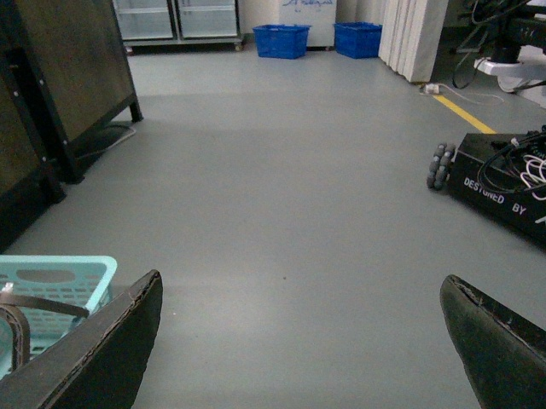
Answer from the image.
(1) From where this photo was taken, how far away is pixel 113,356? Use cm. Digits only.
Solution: 7.3
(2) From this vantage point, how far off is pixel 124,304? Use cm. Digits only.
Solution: 8.0
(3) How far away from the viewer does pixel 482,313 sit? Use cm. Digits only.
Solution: 8.1
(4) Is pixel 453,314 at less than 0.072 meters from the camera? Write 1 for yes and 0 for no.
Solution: 0
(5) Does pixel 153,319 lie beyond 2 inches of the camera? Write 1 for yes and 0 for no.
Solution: 1
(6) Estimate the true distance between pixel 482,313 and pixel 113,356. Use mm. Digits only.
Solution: 86
